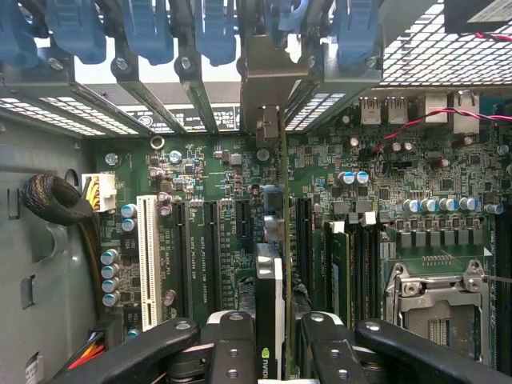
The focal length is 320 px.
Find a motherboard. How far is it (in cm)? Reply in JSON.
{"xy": [392, 222], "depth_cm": 21.8}
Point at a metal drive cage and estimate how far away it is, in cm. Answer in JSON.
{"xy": [102, 68], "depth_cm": 10.0}
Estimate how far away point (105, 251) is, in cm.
20.7
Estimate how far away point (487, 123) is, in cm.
22.1
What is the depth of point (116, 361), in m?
0.08
